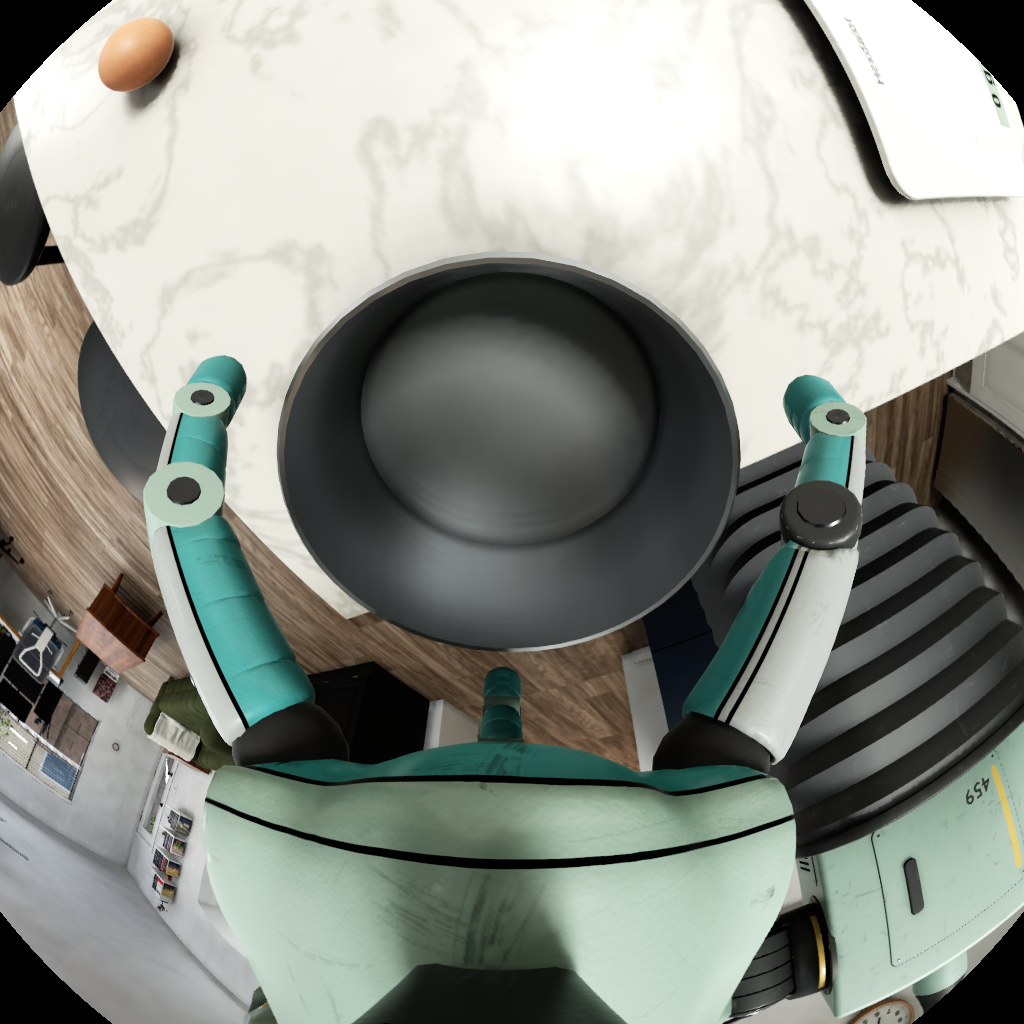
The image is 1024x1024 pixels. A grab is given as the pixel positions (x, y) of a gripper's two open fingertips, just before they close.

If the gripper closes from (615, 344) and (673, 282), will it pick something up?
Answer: Yes

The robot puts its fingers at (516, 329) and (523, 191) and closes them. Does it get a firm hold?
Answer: Yes

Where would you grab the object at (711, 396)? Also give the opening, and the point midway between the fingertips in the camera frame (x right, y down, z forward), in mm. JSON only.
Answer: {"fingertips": [[527, 191], [552, 338]], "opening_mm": 50, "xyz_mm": [9, -76, 104]}

